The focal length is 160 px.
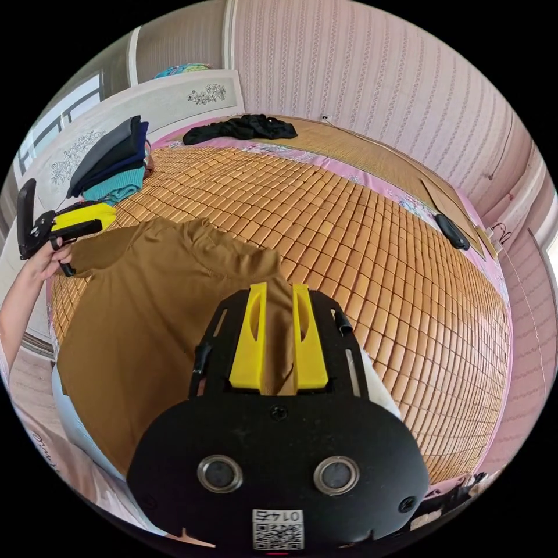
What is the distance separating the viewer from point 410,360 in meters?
0.183

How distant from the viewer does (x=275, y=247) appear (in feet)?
0.851

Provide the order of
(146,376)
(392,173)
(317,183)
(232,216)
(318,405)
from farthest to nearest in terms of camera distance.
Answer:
1. (392,173)
2. (317,183)
3. (232,216)
4. (146,376)
5. (318,405)

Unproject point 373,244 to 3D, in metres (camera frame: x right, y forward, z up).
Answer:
(0.177, 0.277, 0.074)

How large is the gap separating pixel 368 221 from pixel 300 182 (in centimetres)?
18.8

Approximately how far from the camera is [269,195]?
32.6 cm

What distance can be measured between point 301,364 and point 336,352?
0.68 inches

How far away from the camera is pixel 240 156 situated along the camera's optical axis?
434 mm

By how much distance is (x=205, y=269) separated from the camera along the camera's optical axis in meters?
0.233

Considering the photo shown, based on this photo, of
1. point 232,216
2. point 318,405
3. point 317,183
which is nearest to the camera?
point 318,405

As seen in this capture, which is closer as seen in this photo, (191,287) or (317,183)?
(191,287)

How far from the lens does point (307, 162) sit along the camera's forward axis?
1.409ft

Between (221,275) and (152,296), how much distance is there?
11.8cm

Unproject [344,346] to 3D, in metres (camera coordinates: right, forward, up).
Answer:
(0.031, 0.071, -0.029)

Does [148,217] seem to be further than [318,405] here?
Yes

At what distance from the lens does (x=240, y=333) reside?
0.077 metres

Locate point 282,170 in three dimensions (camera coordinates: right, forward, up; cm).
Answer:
(0.7, 38.7, 31.0)

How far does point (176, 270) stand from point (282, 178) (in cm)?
32.5

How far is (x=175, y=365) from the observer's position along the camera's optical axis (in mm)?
168

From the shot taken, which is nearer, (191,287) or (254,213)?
(191,287)

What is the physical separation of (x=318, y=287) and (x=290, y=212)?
0.164m

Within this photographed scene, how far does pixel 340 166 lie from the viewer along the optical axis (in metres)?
0.439

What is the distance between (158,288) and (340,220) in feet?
1.147
